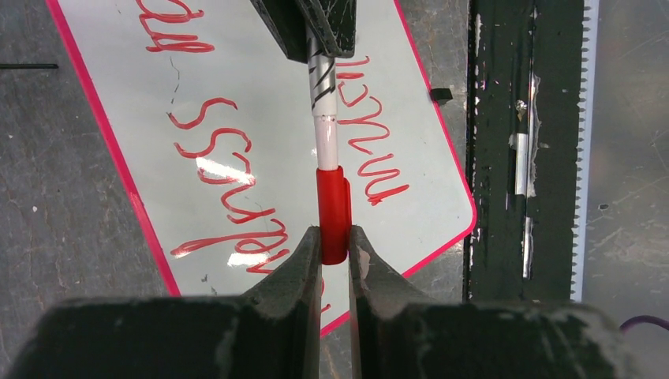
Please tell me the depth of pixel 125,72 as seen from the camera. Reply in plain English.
Relative to the camera, pixel 125,72 sits at a depth of 8.4 in.

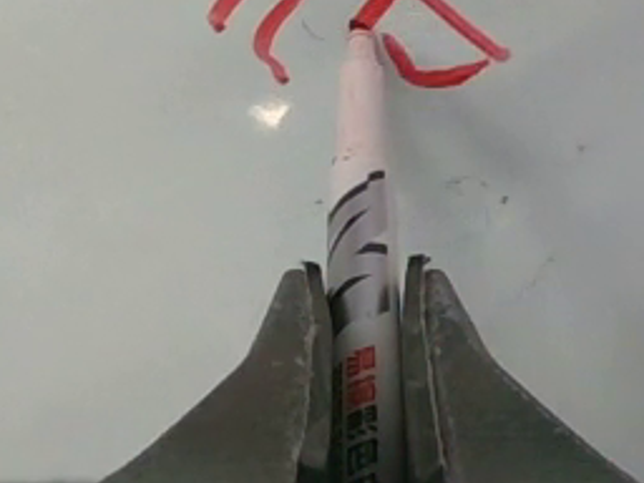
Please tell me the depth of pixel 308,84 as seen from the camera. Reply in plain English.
Relative to the camera, pixel 308,84 sits at a depth of 7.4 in.

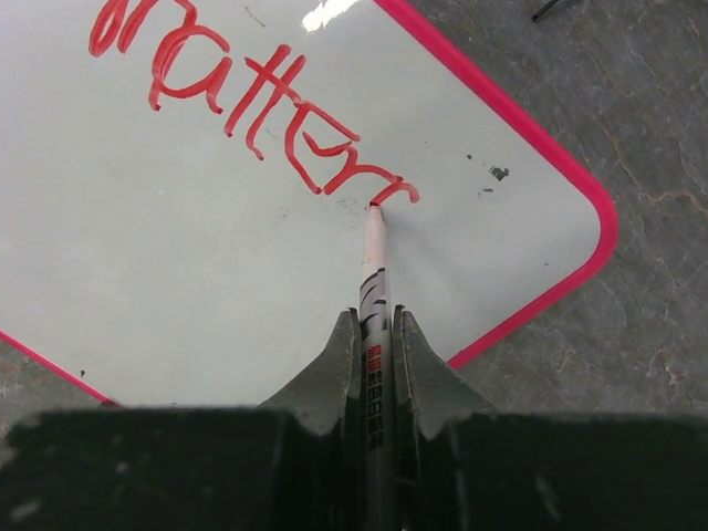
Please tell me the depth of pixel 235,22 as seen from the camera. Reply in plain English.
Relative to the camera, pixel 235,22 sits at a depth of 6.3 in.

